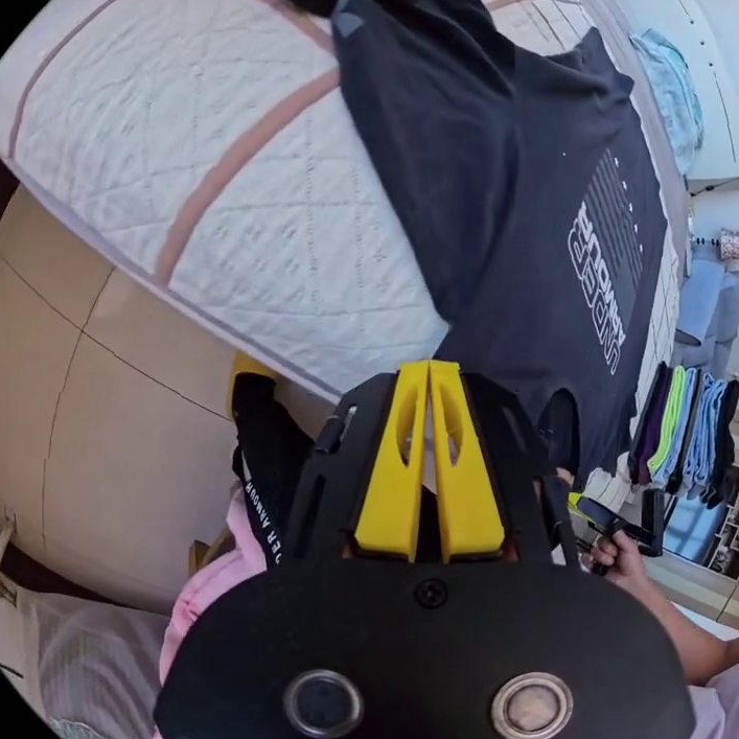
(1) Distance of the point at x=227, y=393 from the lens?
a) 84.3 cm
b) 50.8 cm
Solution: a) 84.3 cm
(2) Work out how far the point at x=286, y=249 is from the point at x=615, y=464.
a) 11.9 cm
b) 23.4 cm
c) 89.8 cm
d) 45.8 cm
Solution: c) 89.8 cm
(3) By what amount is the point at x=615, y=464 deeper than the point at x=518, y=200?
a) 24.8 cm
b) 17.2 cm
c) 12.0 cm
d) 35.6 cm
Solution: d) 35.6 cm
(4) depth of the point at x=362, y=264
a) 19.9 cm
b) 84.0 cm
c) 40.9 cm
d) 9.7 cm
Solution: a) 19.9 cm
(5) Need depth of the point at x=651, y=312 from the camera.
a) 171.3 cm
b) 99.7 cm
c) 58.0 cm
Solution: c) 58.0 cm
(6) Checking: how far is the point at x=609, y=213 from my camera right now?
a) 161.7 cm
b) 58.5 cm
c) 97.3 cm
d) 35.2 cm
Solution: d) 35.2 cm
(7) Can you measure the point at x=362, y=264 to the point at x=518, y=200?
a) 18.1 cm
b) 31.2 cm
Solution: a) 18.1 cm
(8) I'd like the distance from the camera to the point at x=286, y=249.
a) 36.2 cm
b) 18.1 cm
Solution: b) 18.1 cm
